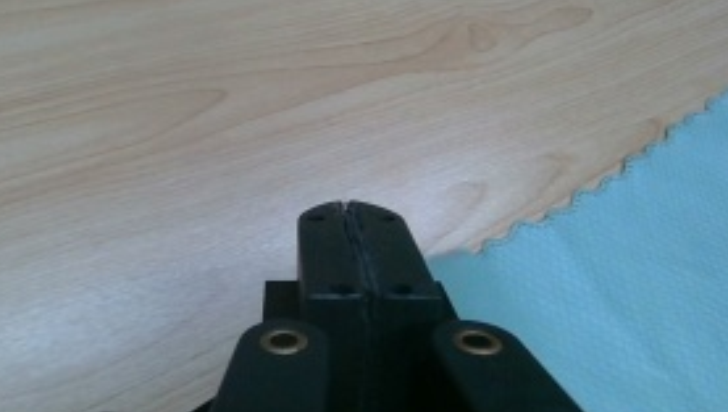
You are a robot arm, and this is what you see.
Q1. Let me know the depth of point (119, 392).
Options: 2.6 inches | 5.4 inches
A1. 5.4 inches

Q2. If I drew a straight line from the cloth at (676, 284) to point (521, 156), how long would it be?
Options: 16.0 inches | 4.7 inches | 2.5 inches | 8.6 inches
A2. 2.5 inches

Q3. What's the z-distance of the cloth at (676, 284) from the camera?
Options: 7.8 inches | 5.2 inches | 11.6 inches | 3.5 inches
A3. 7.8 inches

